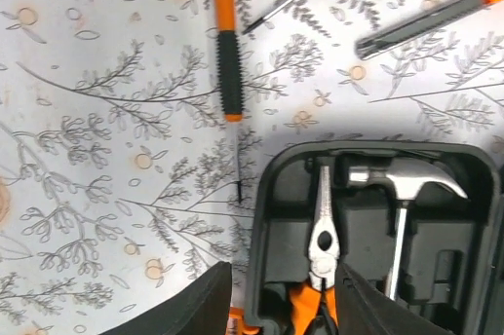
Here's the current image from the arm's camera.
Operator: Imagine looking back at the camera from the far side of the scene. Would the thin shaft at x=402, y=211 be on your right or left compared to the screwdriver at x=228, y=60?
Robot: left
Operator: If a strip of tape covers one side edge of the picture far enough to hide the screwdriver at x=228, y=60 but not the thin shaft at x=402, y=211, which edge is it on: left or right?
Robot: left
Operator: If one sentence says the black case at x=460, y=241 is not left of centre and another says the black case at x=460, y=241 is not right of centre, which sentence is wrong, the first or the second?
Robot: the second
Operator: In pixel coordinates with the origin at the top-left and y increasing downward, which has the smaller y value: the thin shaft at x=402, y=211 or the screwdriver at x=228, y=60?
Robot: the screwdriver
